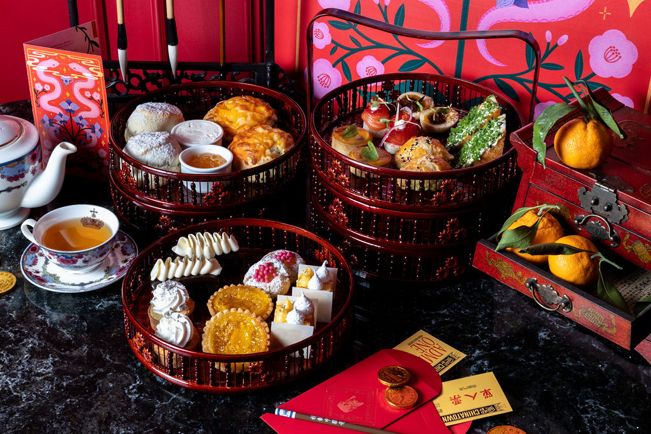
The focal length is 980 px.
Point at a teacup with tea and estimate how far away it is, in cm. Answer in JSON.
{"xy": [75, 236], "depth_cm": 127.7}
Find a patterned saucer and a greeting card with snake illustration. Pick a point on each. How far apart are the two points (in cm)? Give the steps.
Patterned saucer: pixel (79, 282), depth ≈ 124.8 cm
Greeting card with snake illustration: pixel (71, 97), depth ≈ 137.3 cm
Difference in the image plane ≈ 25.6 cm
Depth difference = 137.3 - 124.8 = 12.5 cm
Straight-line distance = √(difference in the image plane² + depth difference²) = √(25.6² + 12.5²) = 28.5 cm
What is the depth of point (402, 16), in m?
1.483
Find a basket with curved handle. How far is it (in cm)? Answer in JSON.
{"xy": [428, 37], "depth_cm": 122.5}
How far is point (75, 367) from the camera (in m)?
1.154
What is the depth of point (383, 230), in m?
1.241
